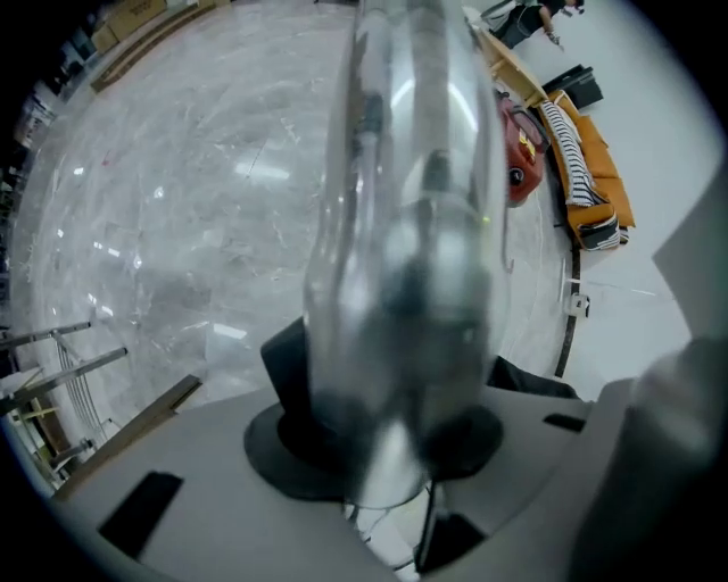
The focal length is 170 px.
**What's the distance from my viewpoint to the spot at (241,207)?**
462 millimetres.

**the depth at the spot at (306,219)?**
521 millimetres.

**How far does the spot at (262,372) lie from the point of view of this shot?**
496 millimetres.

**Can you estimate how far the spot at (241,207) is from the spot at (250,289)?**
276 millimetres.

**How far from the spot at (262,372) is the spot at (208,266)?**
395 millimetres.

